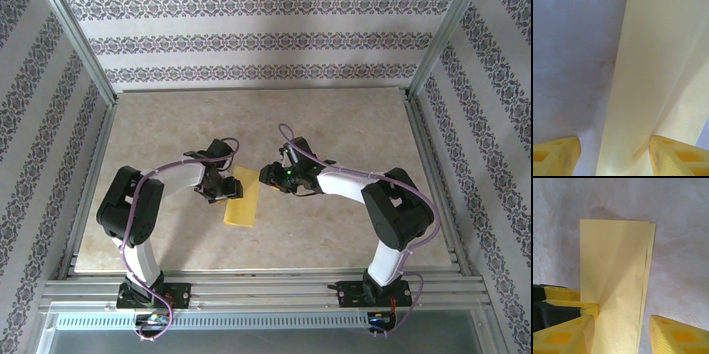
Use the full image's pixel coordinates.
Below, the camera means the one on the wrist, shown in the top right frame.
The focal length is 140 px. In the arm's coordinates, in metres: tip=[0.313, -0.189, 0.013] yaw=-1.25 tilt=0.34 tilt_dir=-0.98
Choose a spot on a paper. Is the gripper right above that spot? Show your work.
Paper: at (657, 73)
Spot straight below the gripper: (611, 140)
Gap right in the picture ≈ 0.028 m
Gap up in the picture ≈ 0.044 m
Picture right, in the arm's axes = (cos(yaw), sin(yaw)) = (cos(-1.25), sin(-1.25)) = (0.315, -0.949)
Picture up, in the arm's axes = (-sin(yaw), cos(yaw)) = (0.949, 0.315)
Move = gap right × picture right + gap up × picture up = 0.028 × (0.315, -0.949) + 0.044 × (0.949, 0.315) = (0.051, -0.013) m
Target = tip + move = (0.313, -0.189) + (0.051, -0.013) = (0.364, -0.202) m
Length of the move = √(0.051² + (-0.013)²) = 0.053 m
Lined up (within 0.02 m)? 0.053 ≥ 0.02, so no
